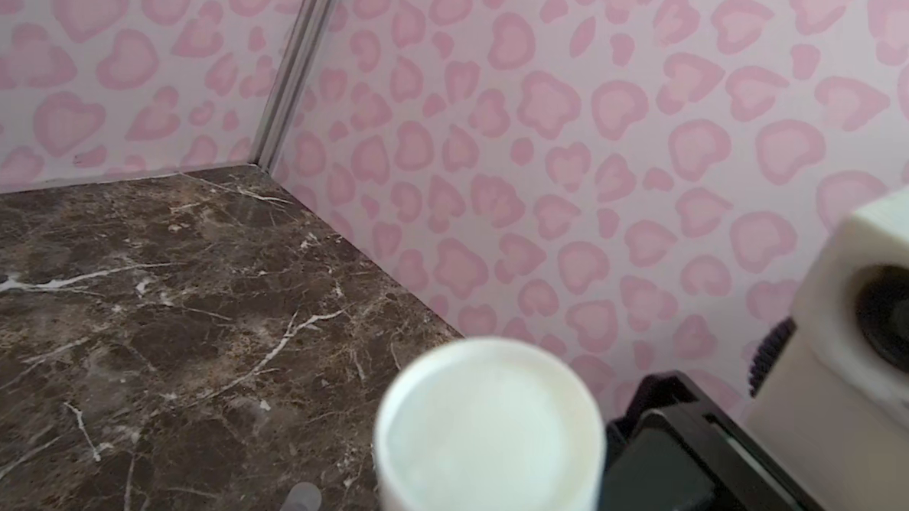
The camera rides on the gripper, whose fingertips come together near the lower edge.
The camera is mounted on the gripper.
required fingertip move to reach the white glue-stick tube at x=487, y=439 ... Right: 0 cm, up: 4 cm, back: 2 cm.
